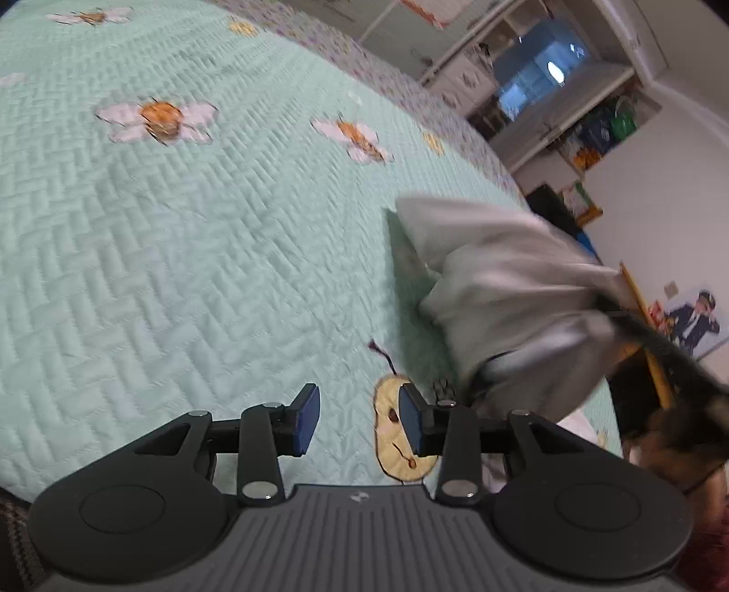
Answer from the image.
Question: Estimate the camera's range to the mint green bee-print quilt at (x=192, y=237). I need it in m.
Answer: 0.235 metres.

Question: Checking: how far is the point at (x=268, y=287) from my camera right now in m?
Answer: 0.261 metres.

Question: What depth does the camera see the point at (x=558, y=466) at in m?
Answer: 0.061 metres.

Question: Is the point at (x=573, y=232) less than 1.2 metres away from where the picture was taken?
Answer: No.

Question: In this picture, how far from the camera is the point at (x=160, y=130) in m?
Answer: 0.266 metres.

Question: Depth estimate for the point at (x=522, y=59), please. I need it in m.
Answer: 3.152 metres.

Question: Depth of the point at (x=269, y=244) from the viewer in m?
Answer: 0.283 metres.

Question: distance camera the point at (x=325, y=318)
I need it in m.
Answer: 0.280 metres.

